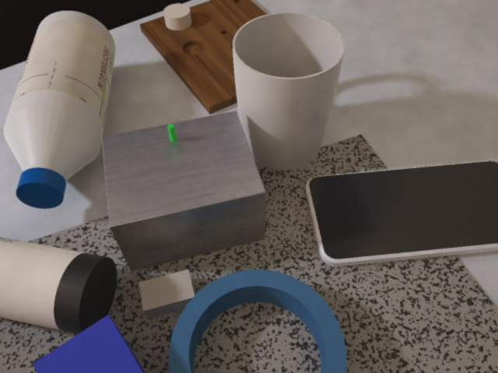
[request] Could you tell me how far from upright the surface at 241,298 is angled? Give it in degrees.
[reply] 0
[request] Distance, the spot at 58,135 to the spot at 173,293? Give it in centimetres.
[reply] 13.8
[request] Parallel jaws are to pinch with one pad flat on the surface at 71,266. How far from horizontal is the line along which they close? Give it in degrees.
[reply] 76
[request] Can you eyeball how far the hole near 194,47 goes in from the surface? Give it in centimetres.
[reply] 0.5
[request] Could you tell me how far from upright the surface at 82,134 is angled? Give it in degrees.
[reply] 21
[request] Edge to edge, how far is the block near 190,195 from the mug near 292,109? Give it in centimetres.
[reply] 0.6
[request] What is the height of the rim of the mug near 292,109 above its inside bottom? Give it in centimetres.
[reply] 8.8
